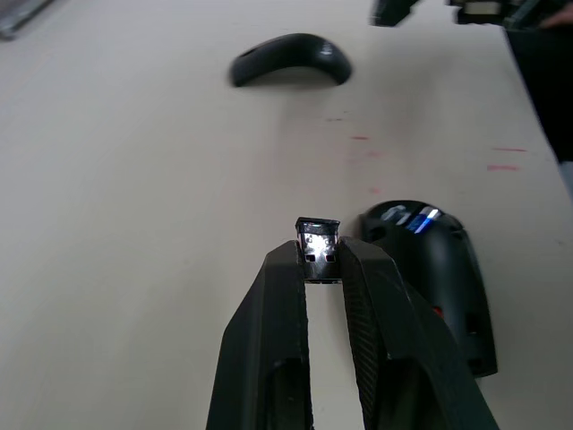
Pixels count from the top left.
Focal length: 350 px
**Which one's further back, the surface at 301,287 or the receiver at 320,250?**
the receiver at 320,250

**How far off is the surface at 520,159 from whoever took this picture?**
24.3 cm

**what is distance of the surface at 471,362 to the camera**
15.4 cm

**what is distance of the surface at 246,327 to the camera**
6.7 cm

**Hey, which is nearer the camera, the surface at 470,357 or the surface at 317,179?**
the surface at 470,357

